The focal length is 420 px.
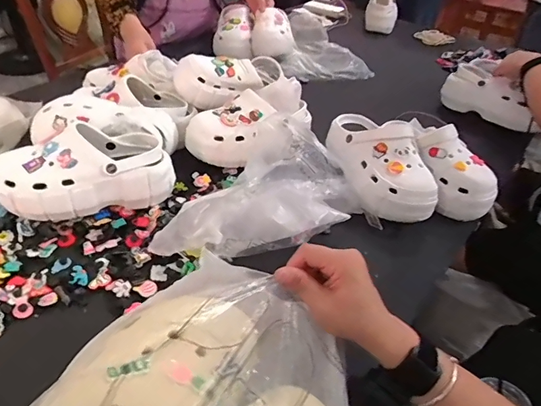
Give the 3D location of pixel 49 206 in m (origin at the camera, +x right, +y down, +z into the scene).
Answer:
(-0.322, 0.004, 0.617)

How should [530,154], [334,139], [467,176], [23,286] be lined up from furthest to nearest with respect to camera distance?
[530,154]
[334,139]
[467,176]
[23,286]

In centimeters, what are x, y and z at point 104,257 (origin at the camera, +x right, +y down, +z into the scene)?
(-23.6, 7.7, 60.4)

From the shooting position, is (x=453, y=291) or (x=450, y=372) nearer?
(x=450, y=372)

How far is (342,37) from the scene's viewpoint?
4.756ft

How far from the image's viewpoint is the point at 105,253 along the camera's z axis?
61.2 cm

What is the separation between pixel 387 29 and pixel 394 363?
1.33 metres

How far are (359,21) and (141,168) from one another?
1.19 m

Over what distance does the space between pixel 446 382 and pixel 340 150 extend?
0.45 m

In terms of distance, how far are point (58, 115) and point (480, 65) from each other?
96.1 cm

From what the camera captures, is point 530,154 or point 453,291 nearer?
point 453,291

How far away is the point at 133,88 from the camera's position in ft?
2.64

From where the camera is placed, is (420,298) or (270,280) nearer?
(270,280)

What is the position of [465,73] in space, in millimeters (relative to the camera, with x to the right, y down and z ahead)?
(465, -309, 1008)

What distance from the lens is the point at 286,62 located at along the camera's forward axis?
3.677 feet

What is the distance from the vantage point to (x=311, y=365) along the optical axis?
370mm

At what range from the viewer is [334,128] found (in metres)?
0.80

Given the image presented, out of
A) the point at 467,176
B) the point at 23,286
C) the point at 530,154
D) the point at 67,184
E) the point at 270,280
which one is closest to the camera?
the point at 270,280

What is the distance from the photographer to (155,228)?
0.65 meters

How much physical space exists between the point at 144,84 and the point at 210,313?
59.1 centimetres

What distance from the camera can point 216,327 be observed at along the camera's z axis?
13.77 inches

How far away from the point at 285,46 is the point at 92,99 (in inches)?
23.80

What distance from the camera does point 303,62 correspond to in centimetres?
112.3
